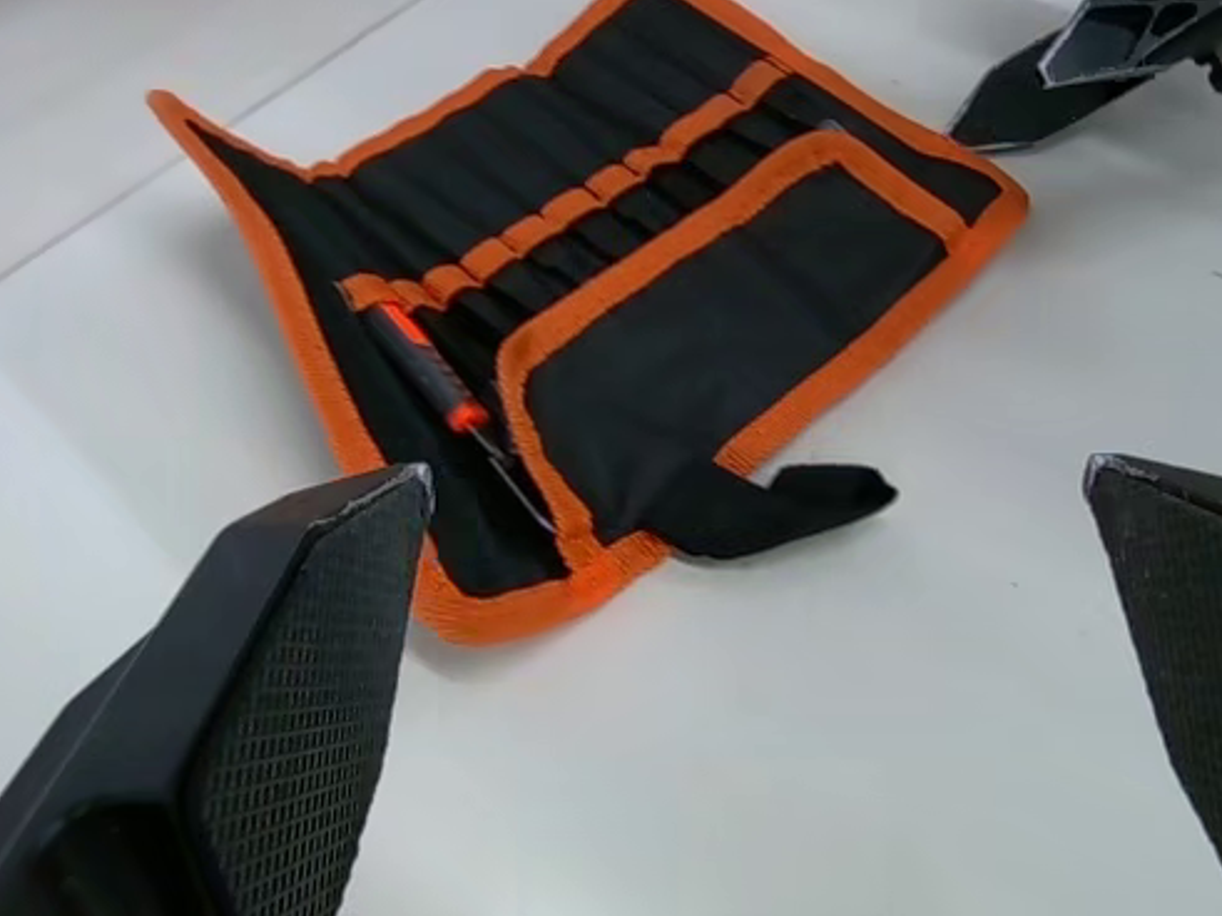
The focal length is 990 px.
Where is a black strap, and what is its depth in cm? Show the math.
Position in the image: (713, 511)
Endpoints: (651, 508), (867, 515)
Size in the image = sqrt((867 - 651)**2 + (515 - 508)**2) = 216 px
Physical size ~ 4.8 cm
Distance from the camera = focal length * physical size / size in the image = 990 * 4.8 / 216 = 22.0 cm
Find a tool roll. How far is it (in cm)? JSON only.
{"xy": [653, 242], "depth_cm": 26.5}
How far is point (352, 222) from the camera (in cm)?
26.2
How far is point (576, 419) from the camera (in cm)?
23.0
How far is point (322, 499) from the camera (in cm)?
8.6
